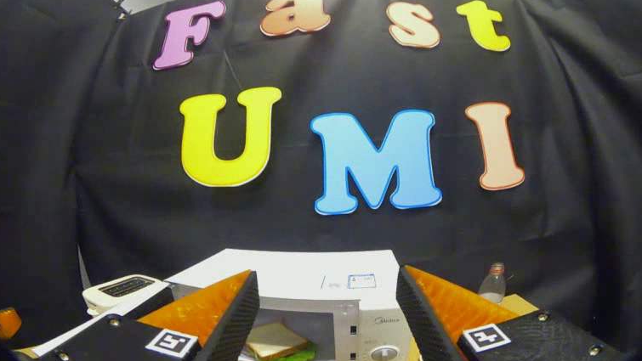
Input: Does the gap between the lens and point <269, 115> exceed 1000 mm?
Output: no
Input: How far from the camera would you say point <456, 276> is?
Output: Maybe 68.0 cm.
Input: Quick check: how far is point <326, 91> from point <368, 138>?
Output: Best guess: 19.2 cm.
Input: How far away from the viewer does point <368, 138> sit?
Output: That's 72.0 cm.
